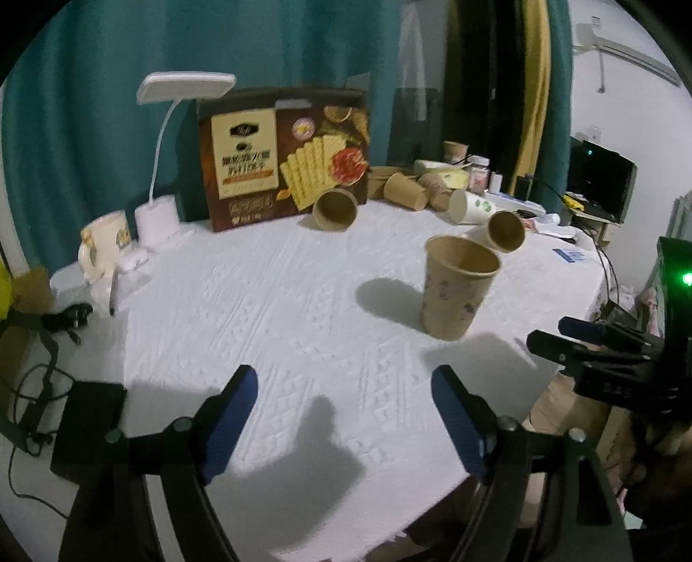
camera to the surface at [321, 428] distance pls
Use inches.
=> I'd estimate 7in.
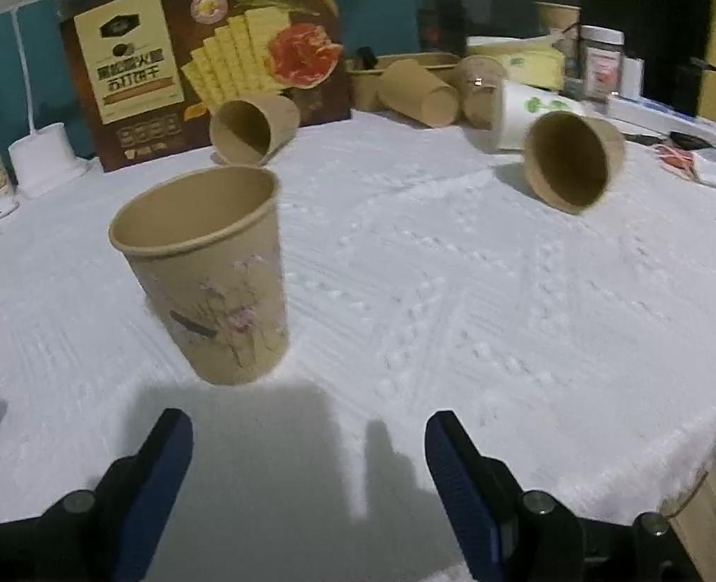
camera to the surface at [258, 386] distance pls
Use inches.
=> I'd estimate 8in.
